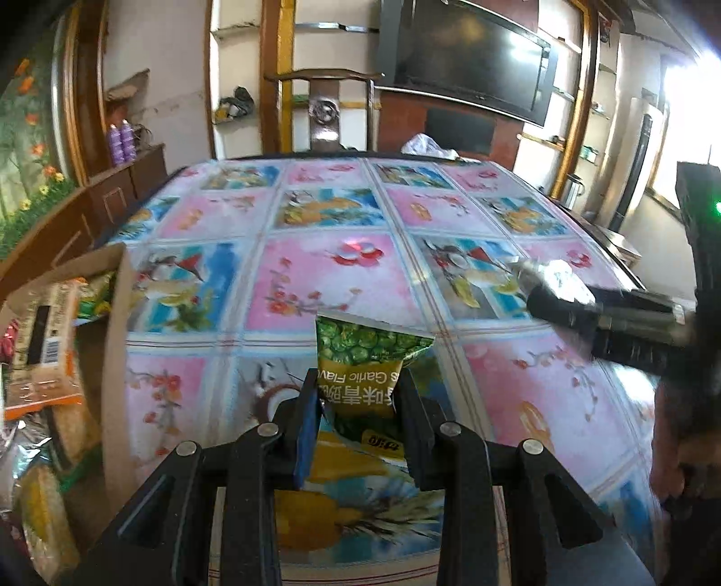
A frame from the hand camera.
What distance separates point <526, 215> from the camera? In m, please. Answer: 0.368
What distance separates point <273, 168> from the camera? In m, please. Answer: 0.459
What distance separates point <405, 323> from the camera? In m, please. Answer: 0.196
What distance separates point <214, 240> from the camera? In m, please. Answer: 0.267
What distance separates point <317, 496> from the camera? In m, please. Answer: 0.111
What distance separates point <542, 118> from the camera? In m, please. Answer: 1.274
